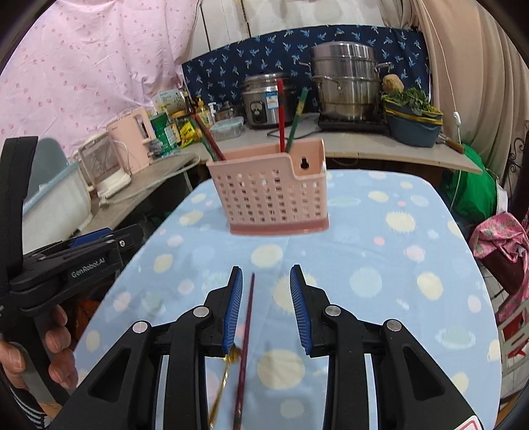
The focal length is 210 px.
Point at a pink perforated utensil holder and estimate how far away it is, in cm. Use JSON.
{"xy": [270, 192], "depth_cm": 31.6}
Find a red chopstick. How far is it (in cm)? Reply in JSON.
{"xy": [241, 390], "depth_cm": 17.0}
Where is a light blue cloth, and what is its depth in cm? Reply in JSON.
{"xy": [393, 254], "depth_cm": 27.2}
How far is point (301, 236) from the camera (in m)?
0.346
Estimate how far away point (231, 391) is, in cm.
17.1
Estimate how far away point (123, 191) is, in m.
0.556
